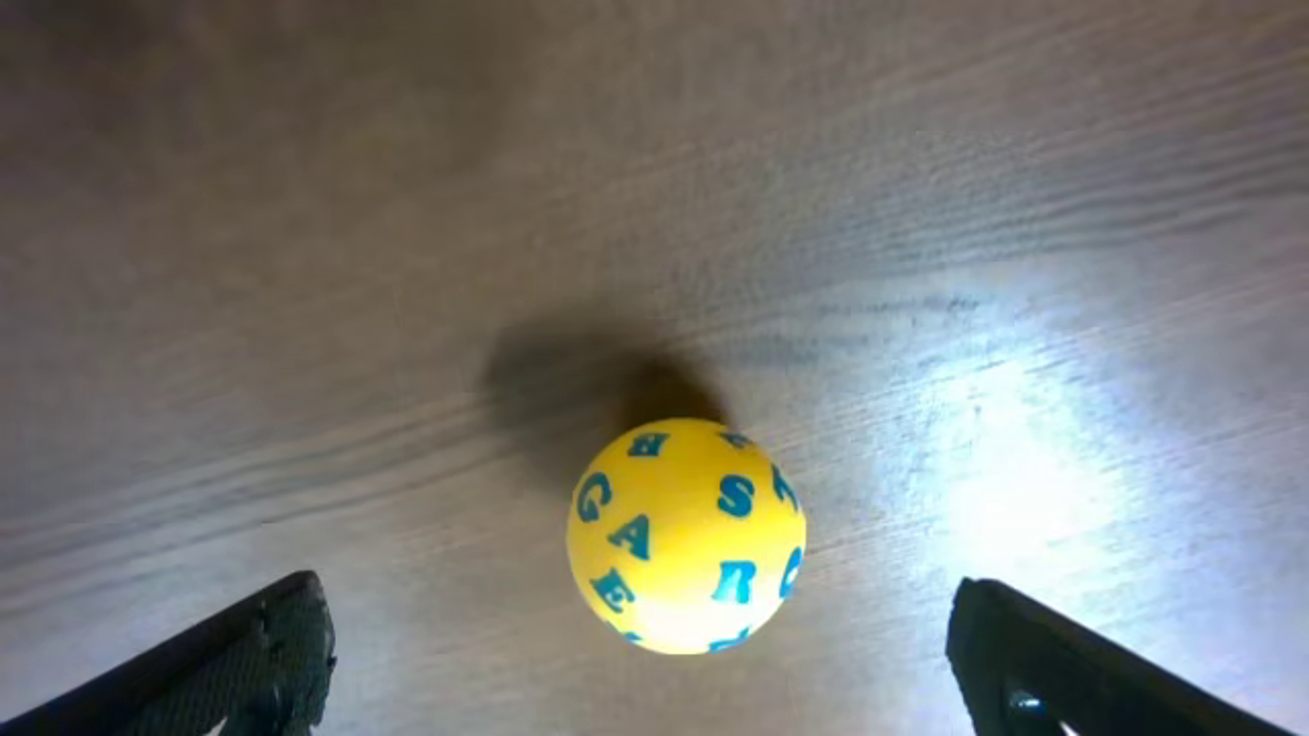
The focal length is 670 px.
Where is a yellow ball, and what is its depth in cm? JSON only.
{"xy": [684, 514], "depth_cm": 16.2}
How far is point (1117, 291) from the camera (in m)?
0.200
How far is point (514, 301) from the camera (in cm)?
19.7
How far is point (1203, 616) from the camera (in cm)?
25.3
